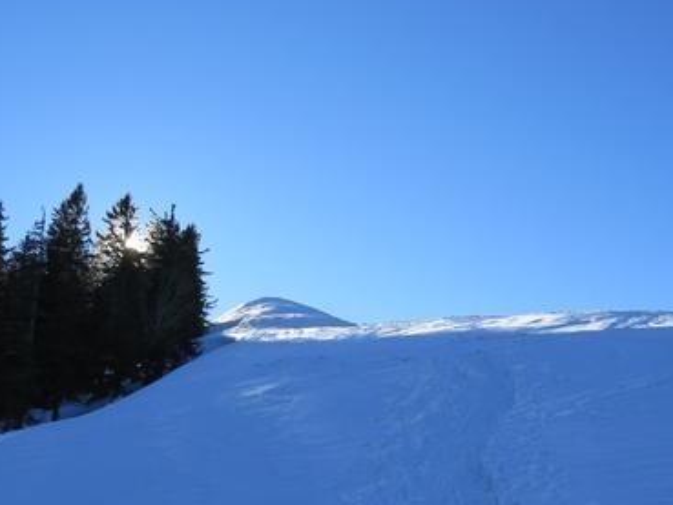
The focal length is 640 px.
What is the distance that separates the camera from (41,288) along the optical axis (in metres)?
36.2

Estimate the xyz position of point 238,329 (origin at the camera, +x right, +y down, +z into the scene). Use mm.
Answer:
(-6741, 5257, 42931)

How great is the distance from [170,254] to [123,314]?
7160 mm

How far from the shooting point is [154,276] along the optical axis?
4036cm

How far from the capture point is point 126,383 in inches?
1414

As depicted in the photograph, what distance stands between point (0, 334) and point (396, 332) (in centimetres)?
2043

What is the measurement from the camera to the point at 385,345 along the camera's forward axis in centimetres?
2402

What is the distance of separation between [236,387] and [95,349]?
17803mm

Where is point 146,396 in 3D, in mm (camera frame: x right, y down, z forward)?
(-6582, 5000, 21513)

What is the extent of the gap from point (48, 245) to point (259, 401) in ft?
87.4

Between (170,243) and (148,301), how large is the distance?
6.08 metres

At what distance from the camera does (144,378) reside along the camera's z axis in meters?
35.5

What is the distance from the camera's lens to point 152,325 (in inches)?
1406

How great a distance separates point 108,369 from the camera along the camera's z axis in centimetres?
3523

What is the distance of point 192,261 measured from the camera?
43.6m

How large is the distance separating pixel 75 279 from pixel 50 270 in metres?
2.53

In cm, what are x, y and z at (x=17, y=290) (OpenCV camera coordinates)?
(-1712, 207, 3339)

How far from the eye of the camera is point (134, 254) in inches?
1620
